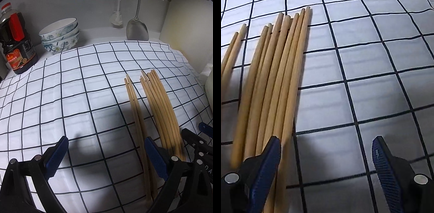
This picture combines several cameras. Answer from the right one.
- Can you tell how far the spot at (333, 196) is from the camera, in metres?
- 0.122 m
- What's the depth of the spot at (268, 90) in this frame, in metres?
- 0.159 m
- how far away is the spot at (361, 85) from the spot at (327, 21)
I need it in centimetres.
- 8.9 cm
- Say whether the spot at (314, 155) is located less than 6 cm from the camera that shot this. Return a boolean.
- False
